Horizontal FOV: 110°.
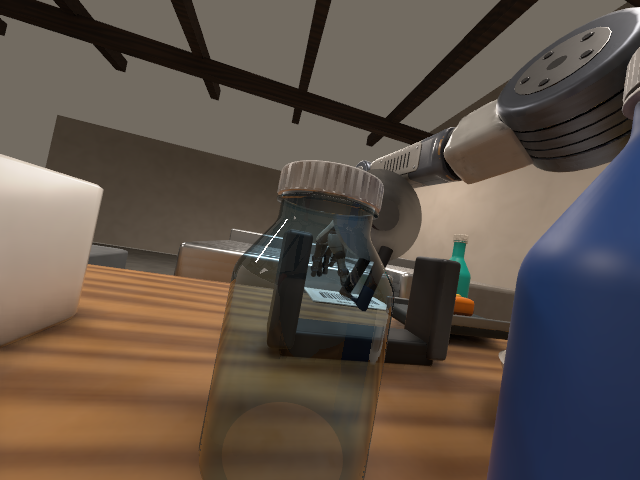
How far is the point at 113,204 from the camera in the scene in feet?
20.122

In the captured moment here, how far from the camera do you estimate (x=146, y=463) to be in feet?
0.382

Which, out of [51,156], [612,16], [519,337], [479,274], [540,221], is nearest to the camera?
[519,337]

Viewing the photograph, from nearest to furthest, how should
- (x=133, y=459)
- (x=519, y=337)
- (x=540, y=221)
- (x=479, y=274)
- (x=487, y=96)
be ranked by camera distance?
(x=519, y=337), (x=133, y=459), (x=540, y=221), (x=479, y=274), (x=487, y=96)

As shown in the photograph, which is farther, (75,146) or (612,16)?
(75,146)

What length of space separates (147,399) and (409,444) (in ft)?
0.612

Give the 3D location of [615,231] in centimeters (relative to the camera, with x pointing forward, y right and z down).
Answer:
(6.5, 8.5, -0.2)

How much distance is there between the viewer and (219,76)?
2808 millimetres

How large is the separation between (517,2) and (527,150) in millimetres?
2538

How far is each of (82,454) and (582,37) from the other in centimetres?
39.5

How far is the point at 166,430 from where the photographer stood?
0.137m

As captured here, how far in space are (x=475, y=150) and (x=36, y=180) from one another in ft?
1.242

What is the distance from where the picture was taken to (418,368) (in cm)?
28.0

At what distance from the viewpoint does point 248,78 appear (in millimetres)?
2885

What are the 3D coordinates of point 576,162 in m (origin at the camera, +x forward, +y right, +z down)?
(0.177, 0.201, -0.061)

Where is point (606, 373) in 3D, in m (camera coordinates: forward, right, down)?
(0.059, 0.075, 0.035)

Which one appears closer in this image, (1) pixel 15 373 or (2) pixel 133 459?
(2) pixel 133 459

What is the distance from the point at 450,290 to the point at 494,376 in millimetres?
131

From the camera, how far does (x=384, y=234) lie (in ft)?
0.948

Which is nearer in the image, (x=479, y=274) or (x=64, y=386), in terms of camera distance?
(x=64, y=386)

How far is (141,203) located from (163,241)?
118.9 cm

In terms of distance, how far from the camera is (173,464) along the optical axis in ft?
0.388

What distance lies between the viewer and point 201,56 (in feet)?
8.958
